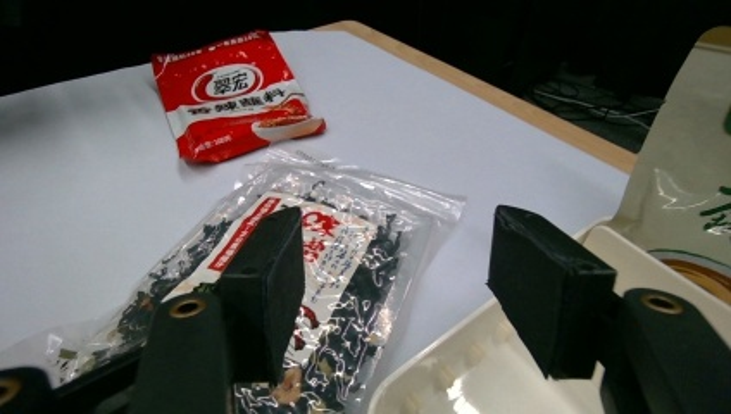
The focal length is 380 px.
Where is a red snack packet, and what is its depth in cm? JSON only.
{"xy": [231, 95], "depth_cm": 45.4}
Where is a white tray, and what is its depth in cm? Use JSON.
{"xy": [473, 375], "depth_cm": 22.5}
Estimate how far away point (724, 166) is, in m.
0.198
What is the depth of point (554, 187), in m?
0.353
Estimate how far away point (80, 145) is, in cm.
38.3
